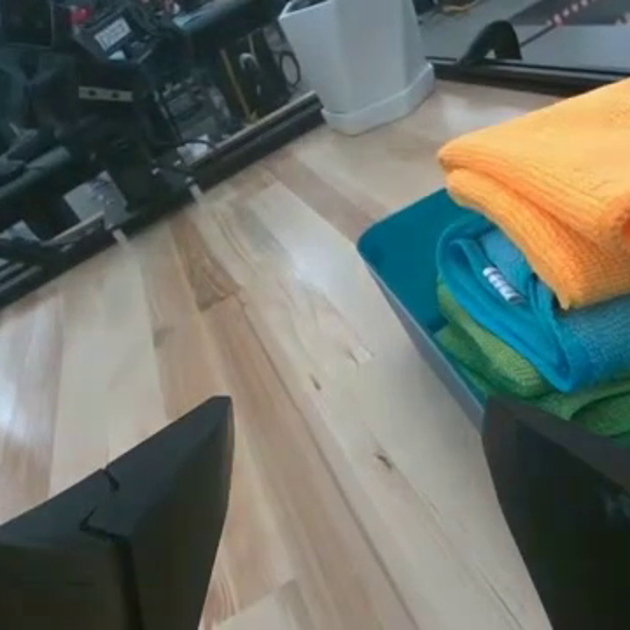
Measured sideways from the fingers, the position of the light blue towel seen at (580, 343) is 7.0 cm right.
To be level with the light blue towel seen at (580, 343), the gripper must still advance 5.7 cm.
